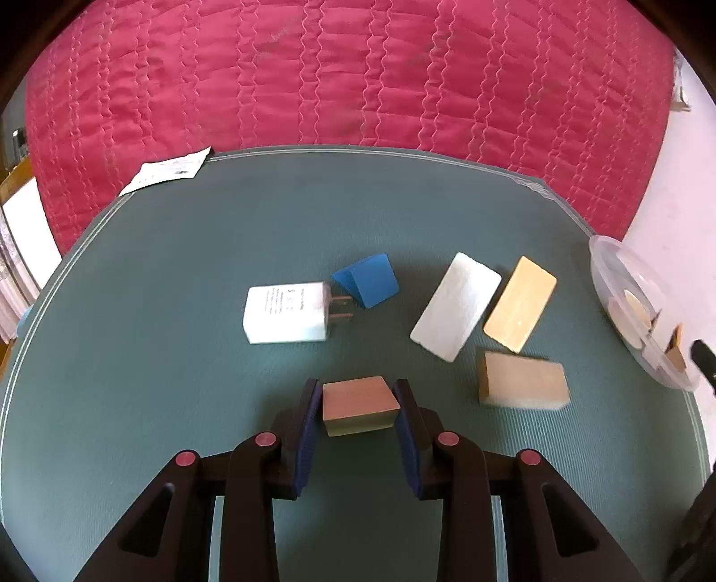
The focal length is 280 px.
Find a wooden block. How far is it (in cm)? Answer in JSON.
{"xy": [518, 310], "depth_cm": 15.7}
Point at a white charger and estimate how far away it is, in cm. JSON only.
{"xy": [279, 314], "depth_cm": 13.6}
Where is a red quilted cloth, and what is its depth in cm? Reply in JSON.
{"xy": [505, 112], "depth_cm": 35.1}
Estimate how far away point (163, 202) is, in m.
0.256
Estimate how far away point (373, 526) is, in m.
0.093
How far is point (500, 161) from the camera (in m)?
0.429
